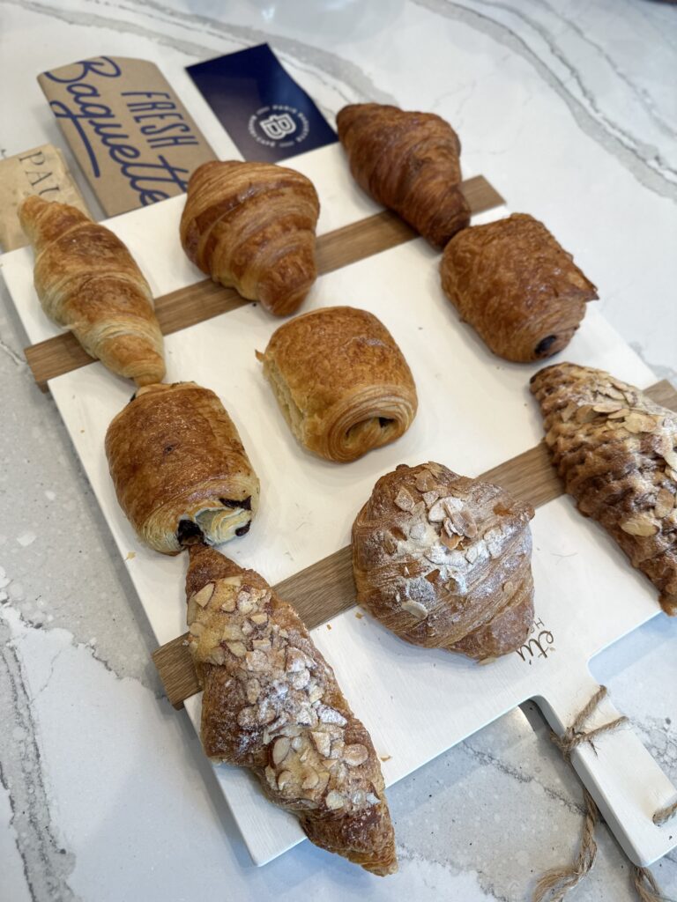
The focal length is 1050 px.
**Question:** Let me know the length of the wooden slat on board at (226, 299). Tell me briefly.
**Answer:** It measures roughly 29.9 cm.

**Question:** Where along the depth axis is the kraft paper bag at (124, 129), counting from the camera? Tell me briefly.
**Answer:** Maybe 69.1 cm.

